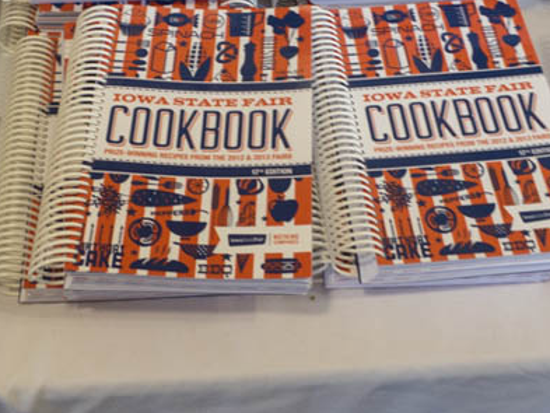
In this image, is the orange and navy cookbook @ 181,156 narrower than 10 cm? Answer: No.
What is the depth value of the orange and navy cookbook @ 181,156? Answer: 57.7 cm.
